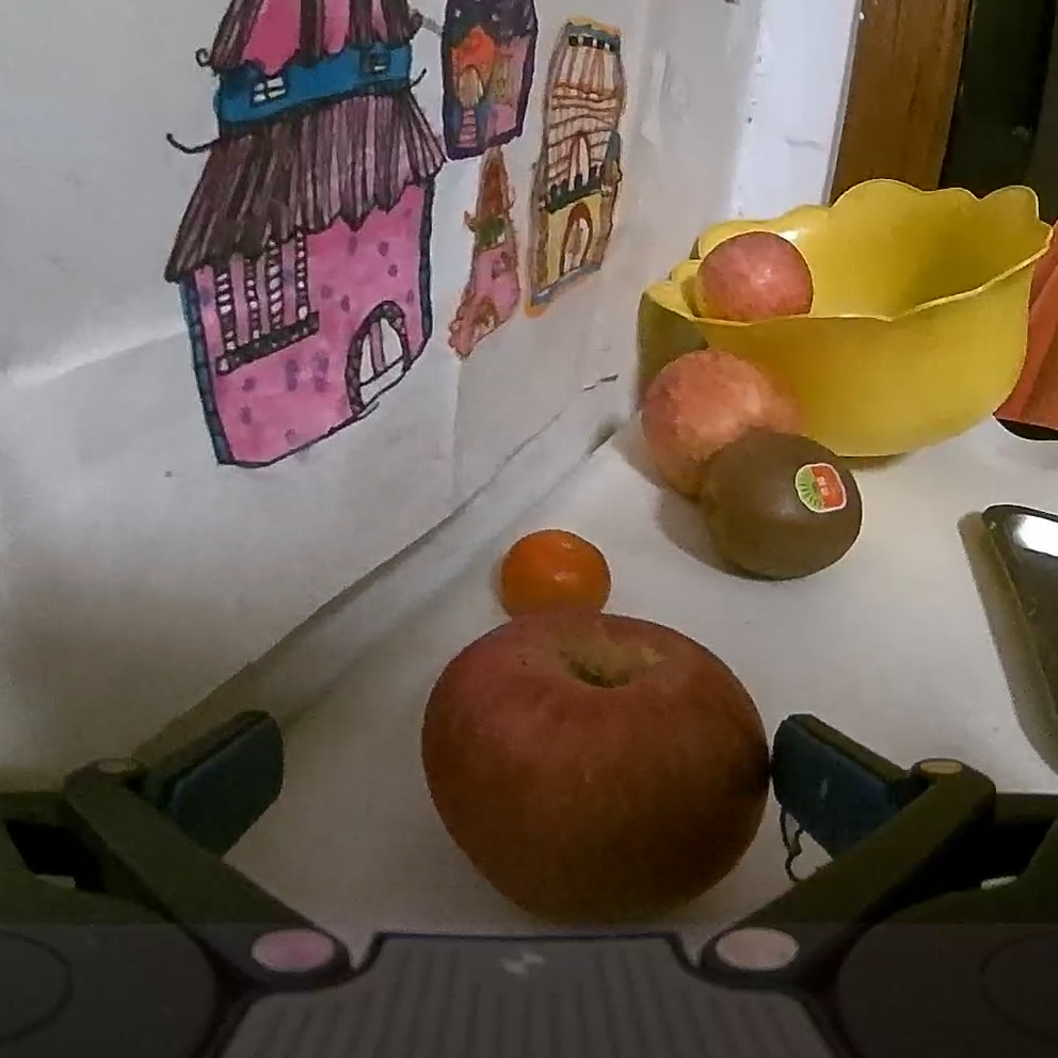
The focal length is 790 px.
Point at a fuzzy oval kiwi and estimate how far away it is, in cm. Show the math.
Pixel: (784, 502)
Edges: (750, 429), (809, 576)
Size in the image = sqrt((809 - 750)^2 + (576 - 429)^2) = 158 px
Physical size ≈ 5.8 cm
Depth = focal length * physical size / size in the image = 790 * 5.8 / 158 = 29.0 cm
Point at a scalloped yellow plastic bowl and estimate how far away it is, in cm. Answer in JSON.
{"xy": [892, 352], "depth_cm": 30.8}
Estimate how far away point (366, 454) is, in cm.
18.7
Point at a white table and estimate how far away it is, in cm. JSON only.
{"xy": [922, 481], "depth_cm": 39.4}
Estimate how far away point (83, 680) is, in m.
0.118
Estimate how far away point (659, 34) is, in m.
0.289
